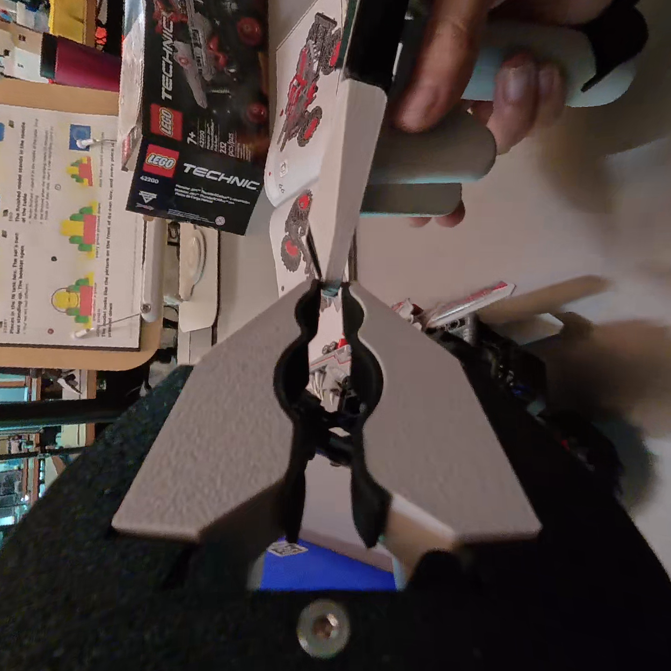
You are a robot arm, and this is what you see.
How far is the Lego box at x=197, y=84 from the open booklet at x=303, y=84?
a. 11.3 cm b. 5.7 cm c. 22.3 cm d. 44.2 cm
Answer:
a.
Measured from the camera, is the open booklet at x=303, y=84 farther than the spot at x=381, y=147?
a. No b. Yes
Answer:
b.
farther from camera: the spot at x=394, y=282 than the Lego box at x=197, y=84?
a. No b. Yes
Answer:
a.
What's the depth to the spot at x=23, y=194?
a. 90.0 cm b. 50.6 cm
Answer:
b.
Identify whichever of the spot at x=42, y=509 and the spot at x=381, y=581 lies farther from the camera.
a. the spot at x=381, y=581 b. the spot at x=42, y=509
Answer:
a.
